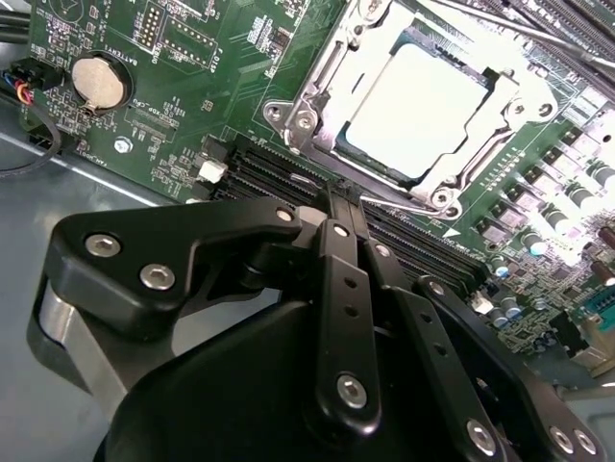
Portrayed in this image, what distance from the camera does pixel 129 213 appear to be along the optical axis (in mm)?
83

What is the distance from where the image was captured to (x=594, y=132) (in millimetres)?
156

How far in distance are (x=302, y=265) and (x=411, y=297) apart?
33 millimetres

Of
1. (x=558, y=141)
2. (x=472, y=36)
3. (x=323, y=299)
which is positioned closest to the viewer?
(x=323, y=299)

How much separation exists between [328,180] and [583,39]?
106mm

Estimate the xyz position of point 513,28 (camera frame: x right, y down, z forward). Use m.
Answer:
(0.074, -0.072, 0.134)

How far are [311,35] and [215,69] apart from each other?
4.0 centimetres

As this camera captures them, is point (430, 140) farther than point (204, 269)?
Yes

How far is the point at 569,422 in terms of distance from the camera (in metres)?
0.084

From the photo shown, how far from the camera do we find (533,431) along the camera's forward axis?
3.10 inches

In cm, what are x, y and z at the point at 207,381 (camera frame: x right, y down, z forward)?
(-1.6, 2.5, 6.2)

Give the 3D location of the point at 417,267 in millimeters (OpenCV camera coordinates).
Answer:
(58, 20, 197)

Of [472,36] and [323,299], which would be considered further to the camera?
[472,36]

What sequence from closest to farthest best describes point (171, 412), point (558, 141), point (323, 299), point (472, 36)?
point (171, 412)
point (323, 299)
point (472, 36)
point (558, 141)

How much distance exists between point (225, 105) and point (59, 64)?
0.068 m

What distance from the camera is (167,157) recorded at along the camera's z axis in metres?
0.171

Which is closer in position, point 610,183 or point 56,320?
point 56,320

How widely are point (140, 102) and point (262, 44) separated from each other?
57 millimetres

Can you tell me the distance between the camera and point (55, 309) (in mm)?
72

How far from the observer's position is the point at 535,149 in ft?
0.529

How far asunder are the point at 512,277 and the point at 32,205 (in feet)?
0.739

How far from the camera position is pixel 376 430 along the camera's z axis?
0.061 m

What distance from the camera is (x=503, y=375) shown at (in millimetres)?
93
